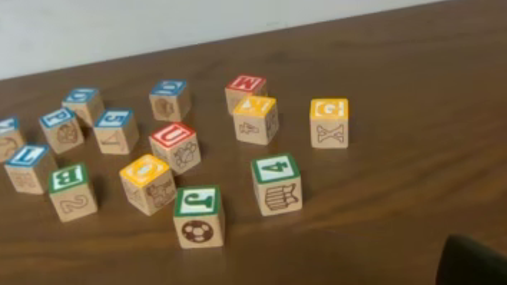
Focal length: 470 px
Side to side, the width of the cube at (275, 169) is about 3 cm.
From where the picture was taken, the cube at (275, 169) is about 33 cm away.
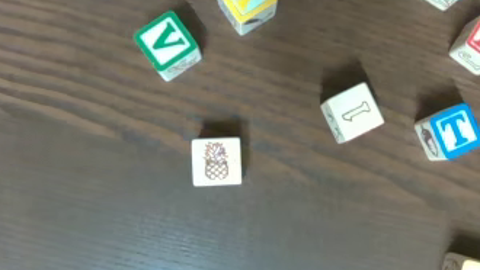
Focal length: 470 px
Side to side, the width of the pineapple block at (217, 151) is about 3 cm.
From where the picture was taken, the pineapple block at (217, 151) is about 30 cm away.
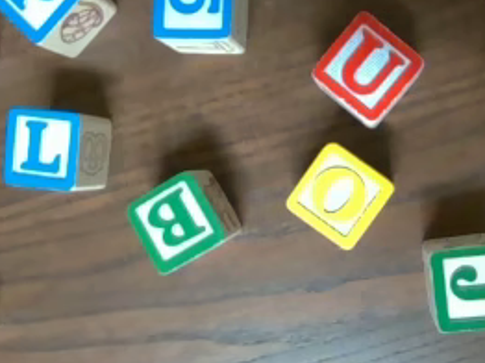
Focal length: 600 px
Side to side, the width of the red-lettered cube at (369, 67) is about 3 cm.
From where the picture was taken, the red-lettered cube at (369, 67) is about 22 cm away.
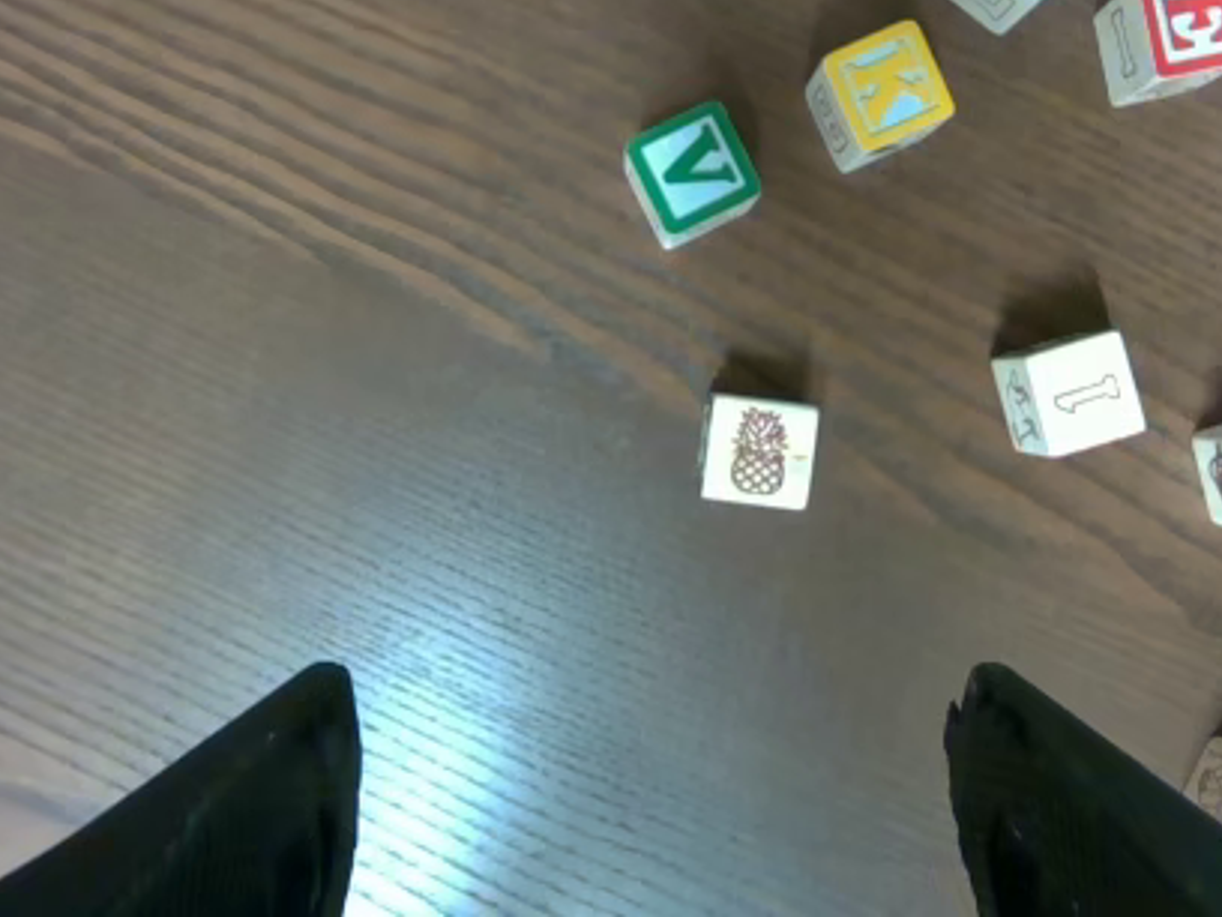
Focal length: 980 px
From where the picture was taken, the red-lettered cube at (1169, 28) is about 28 cm away.
